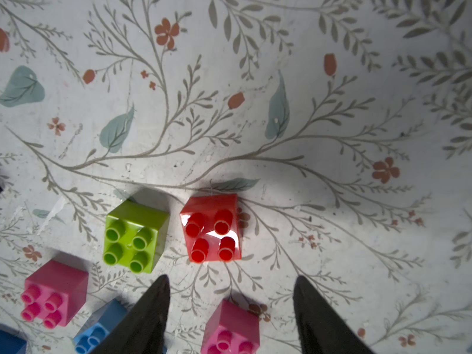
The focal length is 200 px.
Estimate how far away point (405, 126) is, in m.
0.106
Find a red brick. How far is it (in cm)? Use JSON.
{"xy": [211, 227], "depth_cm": 11.2}
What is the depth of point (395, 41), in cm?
9.6
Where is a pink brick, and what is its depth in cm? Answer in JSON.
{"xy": [231, 327], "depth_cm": 13.5}
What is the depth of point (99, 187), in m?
0.133
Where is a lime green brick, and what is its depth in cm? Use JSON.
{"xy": [134, 235], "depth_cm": 11.8}
